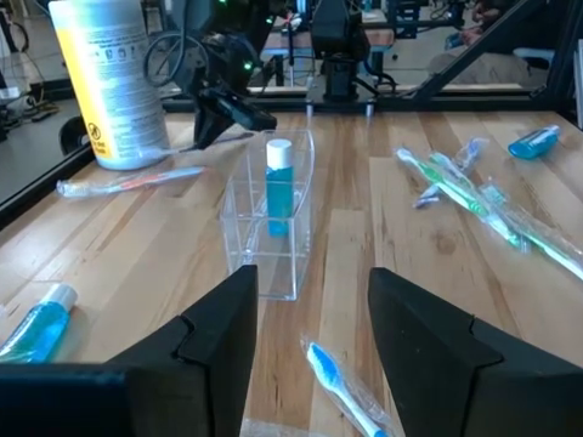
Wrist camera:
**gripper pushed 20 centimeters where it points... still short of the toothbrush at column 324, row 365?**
nope

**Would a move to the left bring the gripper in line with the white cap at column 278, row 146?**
yep

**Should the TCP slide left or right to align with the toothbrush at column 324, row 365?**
Hmm, right.

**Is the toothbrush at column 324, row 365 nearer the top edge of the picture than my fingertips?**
Nope.

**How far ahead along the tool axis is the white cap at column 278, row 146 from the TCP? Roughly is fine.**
About 26 centimeters.

